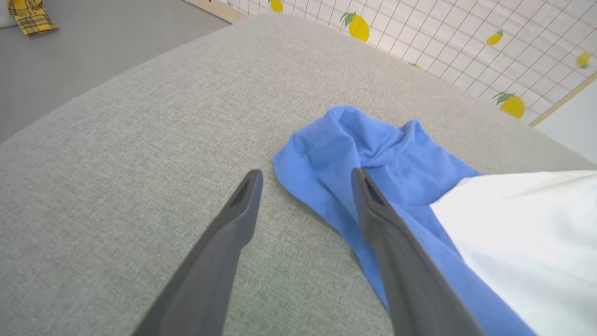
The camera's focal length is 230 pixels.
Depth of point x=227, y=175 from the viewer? The depth of point x=227, y=175 is 162 mm.
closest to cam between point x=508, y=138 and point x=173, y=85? In the depth comparison of point x=508, y=138 and point x=173, y=85, the closer one is point x=173, y=85.
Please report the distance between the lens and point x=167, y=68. The z-distance from the camera to point x=167, y=68 is 229 mm.
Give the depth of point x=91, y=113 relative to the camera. The scene depth at point x=91, y=113 is 180 mm.
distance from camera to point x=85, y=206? The distance from the camera to point x=85, y=206 is 135 mm.
